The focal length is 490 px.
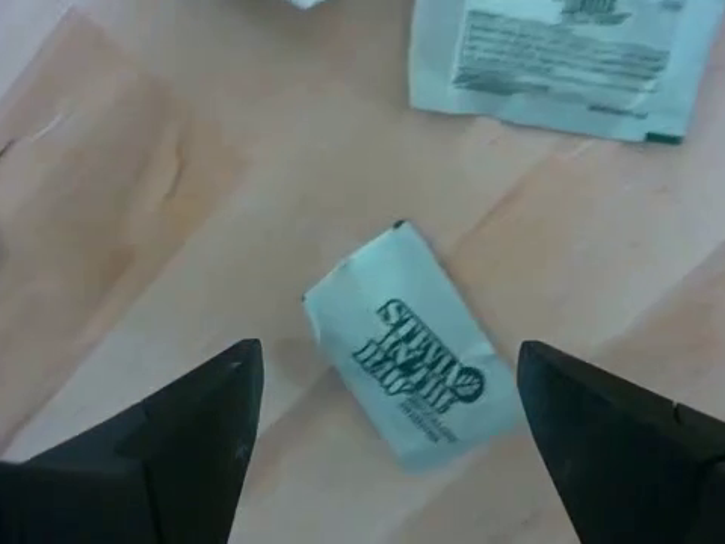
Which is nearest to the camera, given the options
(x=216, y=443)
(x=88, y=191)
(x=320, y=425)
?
(x=216, y=443)

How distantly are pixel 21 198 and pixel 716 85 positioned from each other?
0.145m

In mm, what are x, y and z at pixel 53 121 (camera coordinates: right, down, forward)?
(-60, -29, 93)

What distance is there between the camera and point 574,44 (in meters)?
0.095

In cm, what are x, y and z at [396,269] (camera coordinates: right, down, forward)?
(0.7, -0.1, 10.8)

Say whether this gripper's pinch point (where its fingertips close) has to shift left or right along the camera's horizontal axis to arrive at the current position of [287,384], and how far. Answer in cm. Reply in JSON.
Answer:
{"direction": "left", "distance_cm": 2.5}

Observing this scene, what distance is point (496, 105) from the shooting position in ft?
0.324

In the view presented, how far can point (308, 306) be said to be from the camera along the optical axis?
10.9 cm

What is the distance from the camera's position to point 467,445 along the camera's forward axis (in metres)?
0.124

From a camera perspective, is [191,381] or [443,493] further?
[443,493]

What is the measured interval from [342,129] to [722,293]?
3.86 inches

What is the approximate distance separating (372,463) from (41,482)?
3.70 inches

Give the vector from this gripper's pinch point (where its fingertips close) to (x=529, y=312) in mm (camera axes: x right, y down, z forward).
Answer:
(32, -11, 5)

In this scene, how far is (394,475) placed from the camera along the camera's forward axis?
125 millimetres

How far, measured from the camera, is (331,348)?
11.3 centimetres

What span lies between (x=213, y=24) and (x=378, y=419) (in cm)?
9.3

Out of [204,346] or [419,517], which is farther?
[419,517]

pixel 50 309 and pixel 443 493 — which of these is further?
pixel 443 493

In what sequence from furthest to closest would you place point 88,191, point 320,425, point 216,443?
1. point 320,425
2. point 88,191
3. point 216,443

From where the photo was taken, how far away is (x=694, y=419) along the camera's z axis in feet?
0.231

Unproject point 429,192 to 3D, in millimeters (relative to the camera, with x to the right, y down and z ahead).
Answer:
(14, -17, 104)

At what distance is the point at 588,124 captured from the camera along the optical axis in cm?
10.2

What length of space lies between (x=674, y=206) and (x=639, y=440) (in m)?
0.063

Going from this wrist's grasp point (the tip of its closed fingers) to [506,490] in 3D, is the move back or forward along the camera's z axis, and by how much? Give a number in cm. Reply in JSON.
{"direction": "forward", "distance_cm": 2.0}

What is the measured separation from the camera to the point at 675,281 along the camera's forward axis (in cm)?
11.6

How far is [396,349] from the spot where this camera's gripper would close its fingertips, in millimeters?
5
